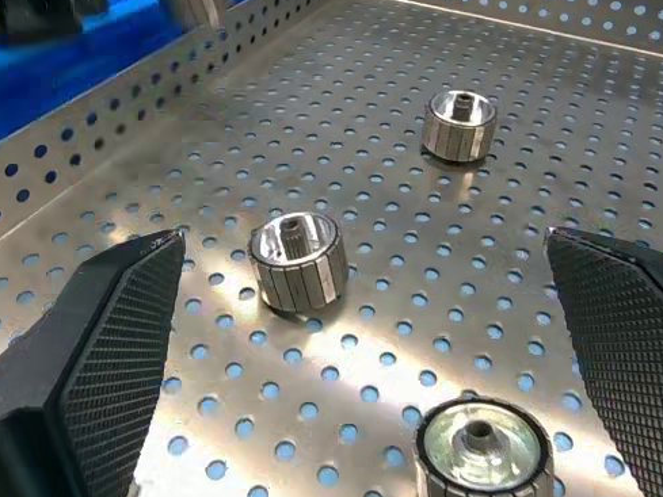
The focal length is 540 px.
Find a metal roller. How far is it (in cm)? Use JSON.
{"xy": [481, 452], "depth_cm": 14.6}
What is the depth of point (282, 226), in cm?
20.9
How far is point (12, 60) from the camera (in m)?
0.253
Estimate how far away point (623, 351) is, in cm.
8.0
